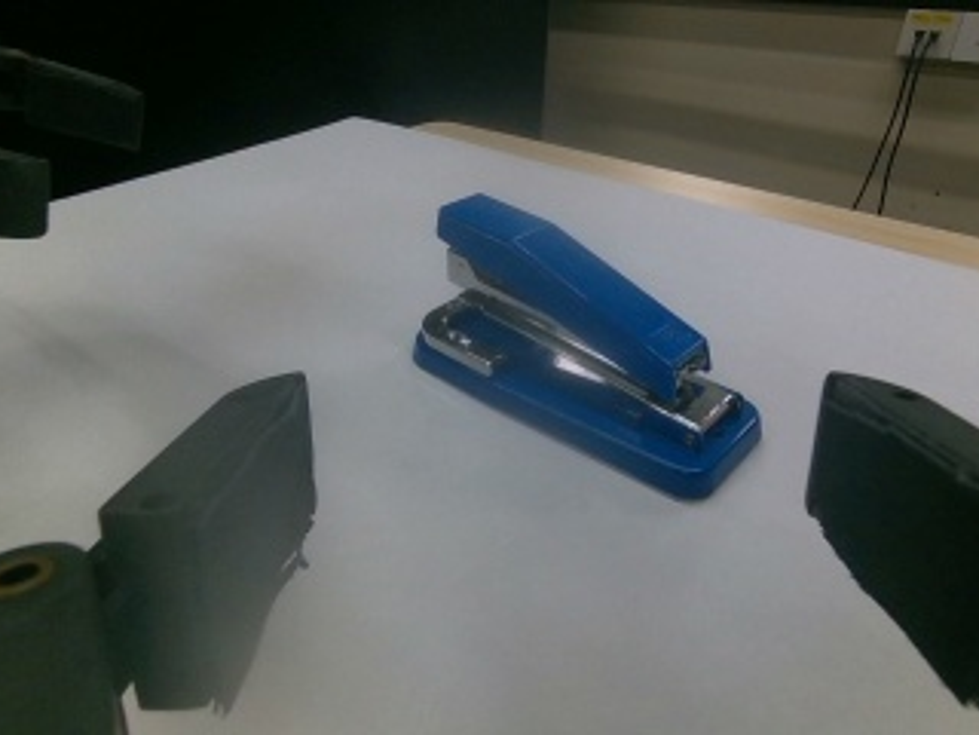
<question>Let's figure out how wide the blue stapler is.
1: 10 cm
2: 6 cm
3: 3 cm
4: 2 cm</question>
<answer>2</answer>
<question>The length of the blue stapler is what?
1: 32 cm
2: 13 cm
3: 20 cm</question>
<answer>2</answer>
